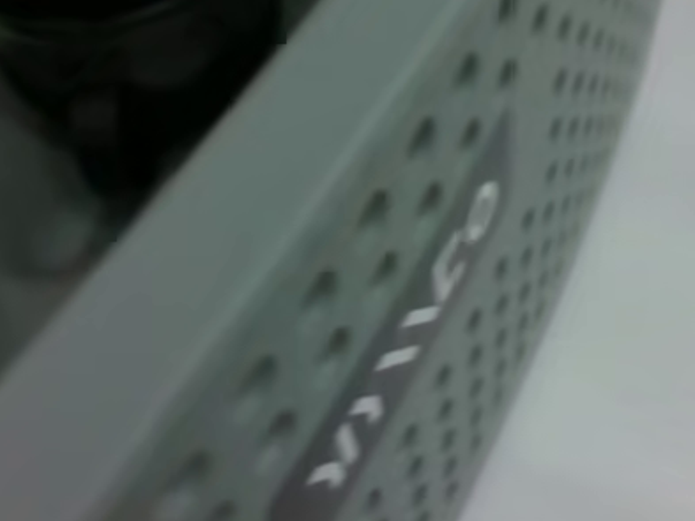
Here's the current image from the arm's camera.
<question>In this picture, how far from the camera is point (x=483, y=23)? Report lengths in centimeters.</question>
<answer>The distance from the camera to point (x=483, y=23) is 11.5 centimeters.</answer>
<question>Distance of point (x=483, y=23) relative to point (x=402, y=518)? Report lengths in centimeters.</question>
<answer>The straight-line distance between point (x=402, y=518) and point (x=483, y=23) is 8.1 centimeters.</answer>
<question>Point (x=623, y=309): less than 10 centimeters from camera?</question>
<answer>No</answer>
